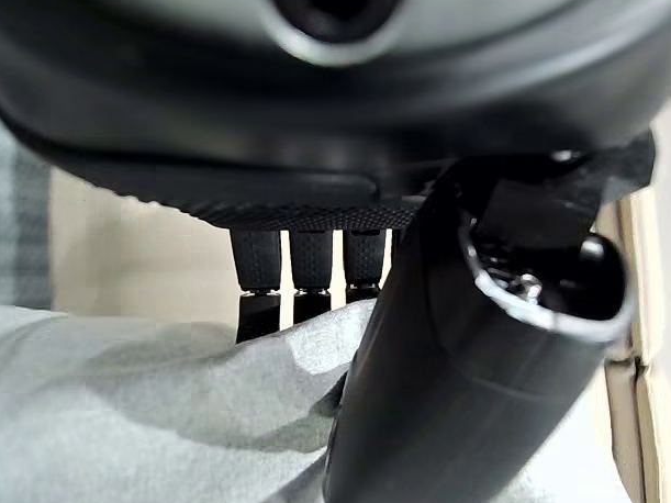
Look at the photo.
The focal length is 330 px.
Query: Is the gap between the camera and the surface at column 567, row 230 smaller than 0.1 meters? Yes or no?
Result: Yes.
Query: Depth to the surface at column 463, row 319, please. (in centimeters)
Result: 6 centimeters.
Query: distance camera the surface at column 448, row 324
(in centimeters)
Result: 6 centimeters.
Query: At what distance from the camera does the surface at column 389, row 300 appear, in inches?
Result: 3 inches.
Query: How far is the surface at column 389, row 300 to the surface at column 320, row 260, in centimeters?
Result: 6 centimeters.
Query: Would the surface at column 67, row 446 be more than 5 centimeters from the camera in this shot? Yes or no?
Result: Yes.
